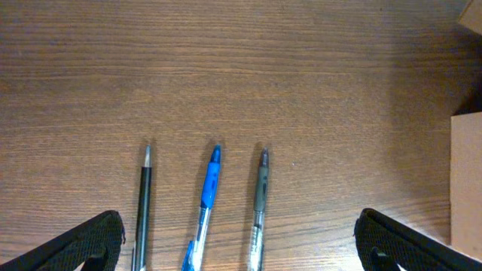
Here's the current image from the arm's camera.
Seen from the wrist camera, the cardboard at pixel x=465, y=155 is offset from the fingertips by 217 mm right.
The Euclidean distance from the gripper fingertips to the grey pen at pixel x=257, y=248 is 144 mm.
In the left-right direction, the blue pen at pixel x=193, y=259 is displaced from the claw by 43 mm left.
The remaining forward travel before the fingers are even with the blue pen at pixel x=193, y=259 is 75 mm.
For the fingertips to be even with the cardboard at pixel x=465, y=155, the arm must advance 132 mm.
